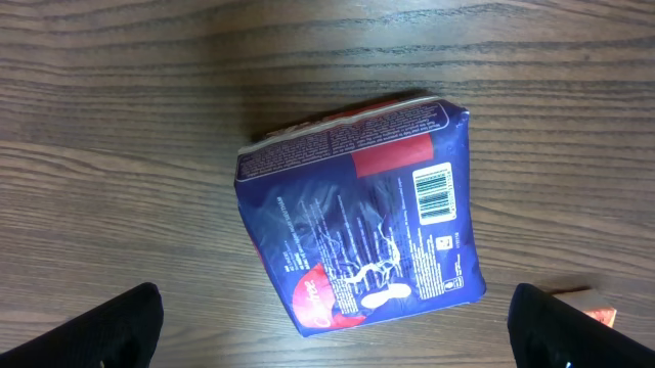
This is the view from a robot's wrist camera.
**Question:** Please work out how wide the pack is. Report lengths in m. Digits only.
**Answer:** 0.115

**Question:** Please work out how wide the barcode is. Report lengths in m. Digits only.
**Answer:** 0.019

